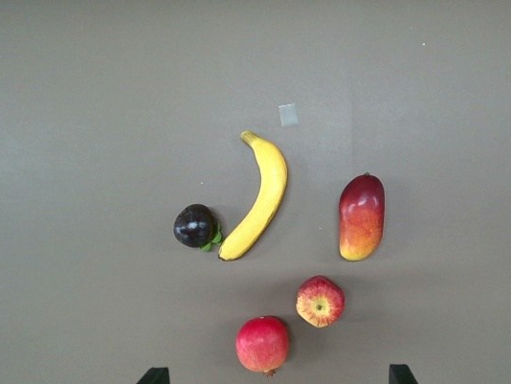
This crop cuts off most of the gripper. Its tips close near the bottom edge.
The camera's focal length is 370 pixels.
Operator: If I'm the end effector, what's the offset to the banana from my fingertips?
Robot: 8.7 centimeters to the left, 1.6 centimeters up and 37.2 centimeters forward, relative to the hand.
Operator: What is the depth value of the pomegranate?
Robot: Around 51.5 centimeters.
Operator: How much more must the gripper move forward for its fingers to be level with the red streaked fruit at (320, 302)?
Robot: I'd say 34.2 centimeters.
Operator: Please say if the red streaked fruit at (320, 302) is on the left or right of the tool.
Robot: Looks like right.
Operator: Is it a move to the right to line the TCP up with the pomegranate? (yes/no)
Robot: No
